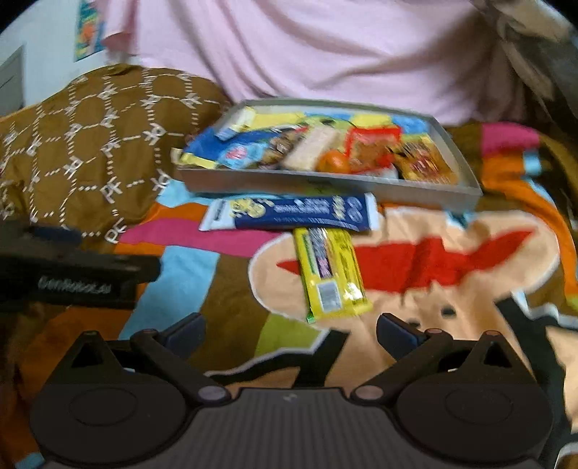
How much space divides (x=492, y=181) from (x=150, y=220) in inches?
16.96

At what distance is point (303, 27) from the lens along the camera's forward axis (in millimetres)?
368

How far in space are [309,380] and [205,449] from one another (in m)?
0.15

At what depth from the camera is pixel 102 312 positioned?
0.21 m

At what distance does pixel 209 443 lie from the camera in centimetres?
3.9

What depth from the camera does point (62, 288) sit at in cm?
8.0

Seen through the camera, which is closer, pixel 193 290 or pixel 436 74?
pixel 193 290

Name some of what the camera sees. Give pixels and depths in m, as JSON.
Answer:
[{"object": "brown patterned cushion", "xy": [90, 137], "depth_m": 0.299}, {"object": "small orange fruit", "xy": [334, 161], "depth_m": 0.268}, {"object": "yellow bar", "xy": [331, 274], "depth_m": 0.234}, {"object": "shallow grey tray", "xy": [318, 182], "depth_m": 0.266}, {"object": "striped blanket", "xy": [452, 289], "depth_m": 0.214}]

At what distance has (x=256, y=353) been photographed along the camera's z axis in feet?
0.66

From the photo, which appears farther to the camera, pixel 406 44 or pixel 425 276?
pixel 406 44

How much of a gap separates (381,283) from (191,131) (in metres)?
0.35

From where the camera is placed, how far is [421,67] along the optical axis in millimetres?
375

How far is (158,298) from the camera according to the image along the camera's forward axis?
8.98 inches

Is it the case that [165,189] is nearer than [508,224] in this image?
No

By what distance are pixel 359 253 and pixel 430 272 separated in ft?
0.23

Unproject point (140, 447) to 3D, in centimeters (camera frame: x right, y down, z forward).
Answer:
(-2.8, 3.7, 3.4)

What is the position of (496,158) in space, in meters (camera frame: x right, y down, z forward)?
(0.276, -0.123, 0.265)

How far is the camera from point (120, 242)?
0.880ft
